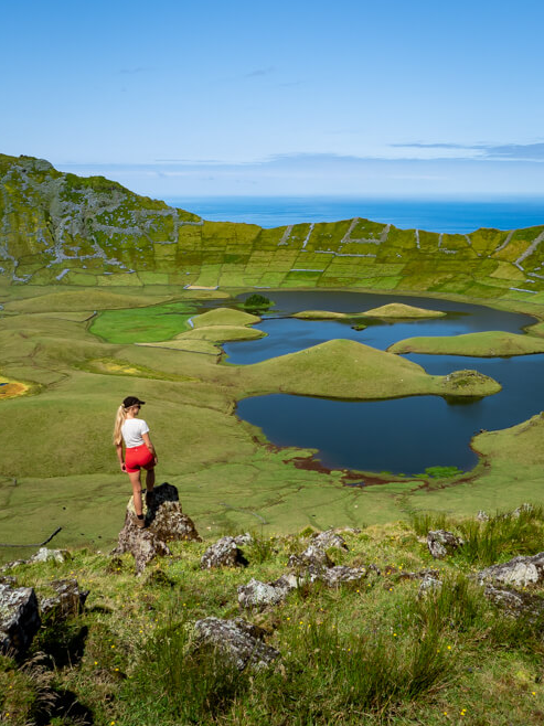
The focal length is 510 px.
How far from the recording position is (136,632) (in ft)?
41.2

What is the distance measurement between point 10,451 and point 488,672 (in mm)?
52356

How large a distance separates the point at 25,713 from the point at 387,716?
249 inches

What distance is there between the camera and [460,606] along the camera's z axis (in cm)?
1219

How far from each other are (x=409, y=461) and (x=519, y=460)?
1143cm

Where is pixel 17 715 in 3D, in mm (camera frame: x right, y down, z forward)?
(-4243, 5880, 8513)

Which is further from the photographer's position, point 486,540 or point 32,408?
point 32,408

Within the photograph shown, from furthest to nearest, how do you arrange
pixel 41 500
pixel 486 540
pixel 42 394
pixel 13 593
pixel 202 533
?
1. pixel 42 394
2. pixel 41 500
3. pixel 202 533
4. pixel 486 540
5. pixel 13 593

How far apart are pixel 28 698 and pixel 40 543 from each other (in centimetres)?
2620

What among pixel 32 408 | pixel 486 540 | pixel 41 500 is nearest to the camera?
pixel 486 540

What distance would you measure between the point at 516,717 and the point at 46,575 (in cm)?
1566

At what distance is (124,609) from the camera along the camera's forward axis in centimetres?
1382

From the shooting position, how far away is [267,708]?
9461 millimetres

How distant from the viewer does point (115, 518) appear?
121ft

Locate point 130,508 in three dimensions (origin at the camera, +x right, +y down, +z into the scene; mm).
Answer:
(-5703, 5885, 20647)

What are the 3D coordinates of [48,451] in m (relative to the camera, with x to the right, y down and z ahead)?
(-23.35, 9.32, 53.31)

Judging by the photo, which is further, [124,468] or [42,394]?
[42,394]

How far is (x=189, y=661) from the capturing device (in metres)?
10.1

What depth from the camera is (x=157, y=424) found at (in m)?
61.3

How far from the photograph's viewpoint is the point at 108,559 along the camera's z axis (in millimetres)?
19382

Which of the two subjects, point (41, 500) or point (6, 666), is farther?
point (41, 500)

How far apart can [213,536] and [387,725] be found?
73.4ft

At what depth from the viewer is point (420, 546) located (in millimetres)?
19415
